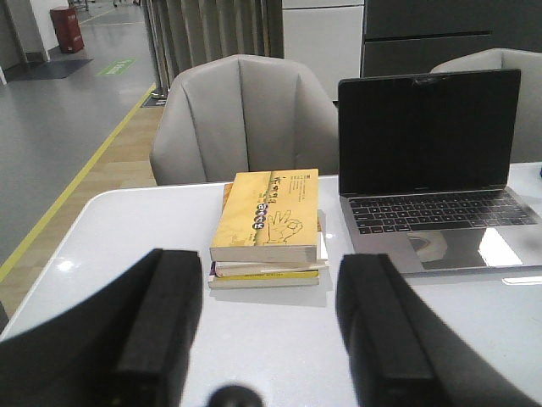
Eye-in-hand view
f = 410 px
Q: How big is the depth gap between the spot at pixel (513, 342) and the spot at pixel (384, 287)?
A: 38.4 cm.
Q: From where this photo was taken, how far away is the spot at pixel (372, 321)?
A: 8.3 cm.
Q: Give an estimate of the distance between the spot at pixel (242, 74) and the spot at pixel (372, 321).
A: 103.0 cm.
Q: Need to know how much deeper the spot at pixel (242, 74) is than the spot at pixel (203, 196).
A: 26.7 cm.
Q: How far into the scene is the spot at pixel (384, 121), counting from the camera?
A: 70.6 cm.
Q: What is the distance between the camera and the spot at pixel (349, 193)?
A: 75.0 cm.
